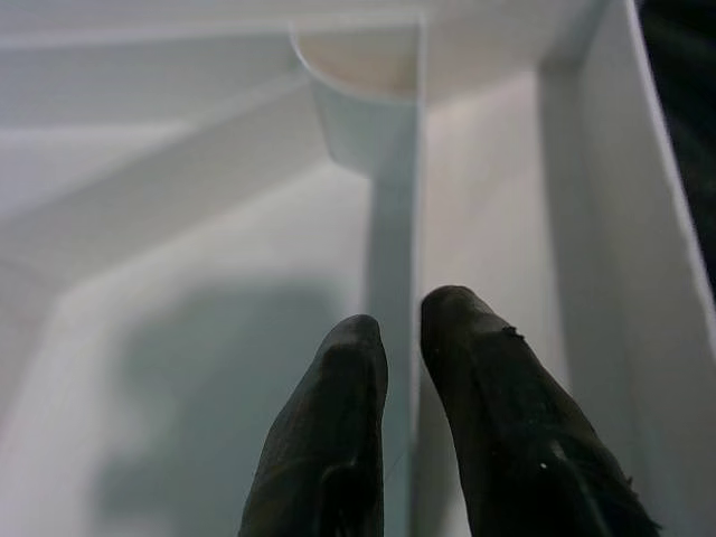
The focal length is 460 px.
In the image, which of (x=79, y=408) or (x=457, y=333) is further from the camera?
(x=79, y=408)

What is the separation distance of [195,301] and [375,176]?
72 mm

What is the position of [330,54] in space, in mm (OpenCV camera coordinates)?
(-11, -65, 138)

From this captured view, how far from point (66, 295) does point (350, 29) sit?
0.433ft

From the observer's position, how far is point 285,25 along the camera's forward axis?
0.138m

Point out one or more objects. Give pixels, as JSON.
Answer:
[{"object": "thin rib", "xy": [394, 247]}]

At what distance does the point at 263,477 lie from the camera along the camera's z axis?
61mm

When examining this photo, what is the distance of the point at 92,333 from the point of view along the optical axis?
151 millimetres

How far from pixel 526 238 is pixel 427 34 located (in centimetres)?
6.8

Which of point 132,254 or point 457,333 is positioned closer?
point 457,333

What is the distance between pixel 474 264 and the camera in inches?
5.02

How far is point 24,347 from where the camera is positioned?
14.7cm

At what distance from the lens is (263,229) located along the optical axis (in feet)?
0.500

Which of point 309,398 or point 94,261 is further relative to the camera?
point 94,261

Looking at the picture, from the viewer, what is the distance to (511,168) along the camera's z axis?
142mm

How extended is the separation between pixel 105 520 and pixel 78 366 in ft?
0.165

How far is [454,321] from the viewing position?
0.277ft

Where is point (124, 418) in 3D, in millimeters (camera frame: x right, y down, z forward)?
(-73, 46, 136)
